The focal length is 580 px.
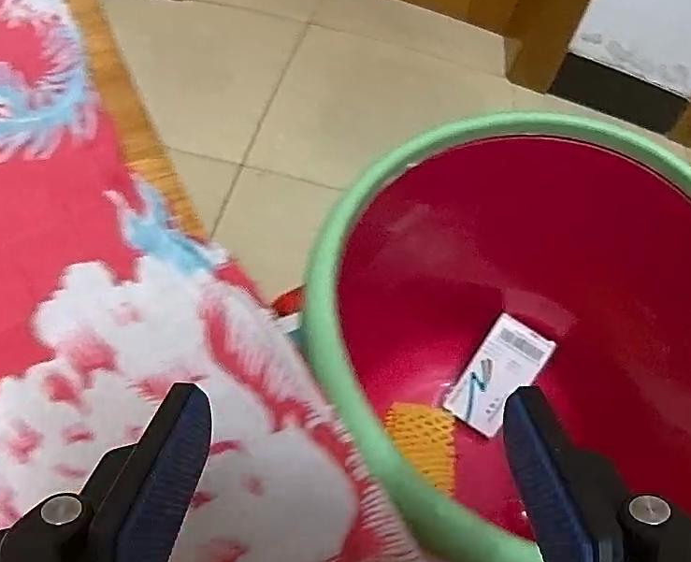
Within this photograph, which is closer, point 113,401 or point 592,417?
point 113,401

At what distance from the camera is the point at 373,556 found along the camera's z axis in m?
0.153

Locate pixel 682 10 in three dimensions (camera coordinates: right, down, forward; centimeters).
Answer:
(74.2, -58.6, 101.4)

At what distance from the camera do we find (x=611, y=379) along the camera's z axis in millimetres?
401

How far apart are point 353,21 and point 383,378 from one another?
3.571 feet

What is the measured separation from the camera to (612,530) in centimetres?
7.2

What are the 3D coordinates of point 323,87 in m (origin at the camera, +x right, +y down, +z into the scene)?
(-0.045, -0.392, 1.129)

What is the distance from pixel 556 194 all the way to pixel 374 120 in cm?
81.1

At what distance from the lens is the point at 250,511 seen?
0.156 meters

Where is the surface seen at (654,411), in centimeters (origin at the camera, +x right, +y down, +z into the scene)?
(20.5, 9.0, 34.1)

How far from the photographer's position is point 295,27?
1233mm

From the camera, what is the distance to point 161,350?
178mm

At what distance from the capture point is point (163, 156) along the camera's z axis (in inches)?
8.87

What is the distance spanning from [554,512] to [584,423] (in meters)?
0.384

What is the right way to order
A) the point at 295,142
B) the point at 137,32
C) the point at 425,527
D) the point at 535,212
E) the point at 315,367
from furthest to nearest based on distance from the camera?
1. the point at 137,32
2. the point at 295,142
3. the point at 535,212
4. the point at 315,367
5. the point at 425,527

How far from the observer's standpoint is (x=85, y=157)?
21.4 cm

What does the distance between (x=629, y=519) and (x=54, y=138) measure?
0.239m

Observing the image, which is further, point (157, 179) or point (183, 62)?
point (183, 62)

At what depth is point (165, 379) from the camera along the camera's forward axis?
0.173 meters

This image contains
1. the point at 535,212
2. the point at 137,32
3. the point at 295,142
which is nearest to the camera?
the point at 535,212

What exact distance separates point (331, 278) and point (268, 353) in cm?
6.0

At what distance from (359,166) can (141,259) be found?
2.833 ft

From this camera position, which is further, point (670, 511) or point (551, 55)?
point (551, 55)
